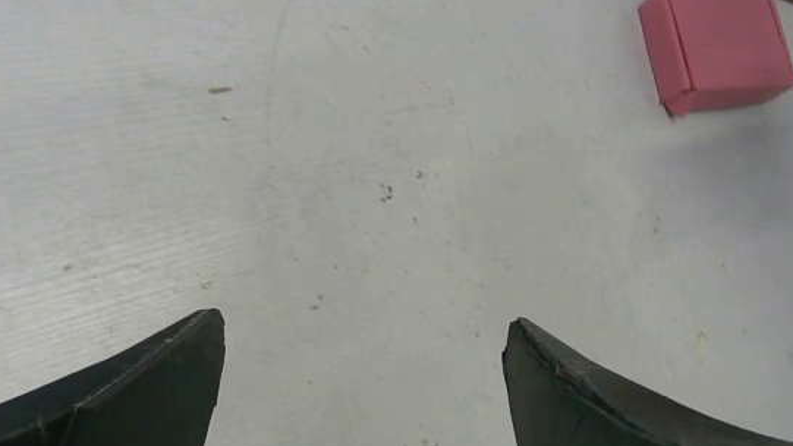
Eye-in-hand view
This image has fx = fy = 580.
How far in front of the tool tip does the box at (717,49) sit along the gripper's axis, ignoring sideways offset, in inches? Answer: around 12.7 in
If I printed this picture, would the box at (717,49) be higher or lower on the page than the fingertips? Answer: higher
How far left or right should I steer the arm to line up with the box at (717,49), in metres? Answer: 0.256 m to the right
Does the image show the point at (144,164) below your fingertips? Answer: no
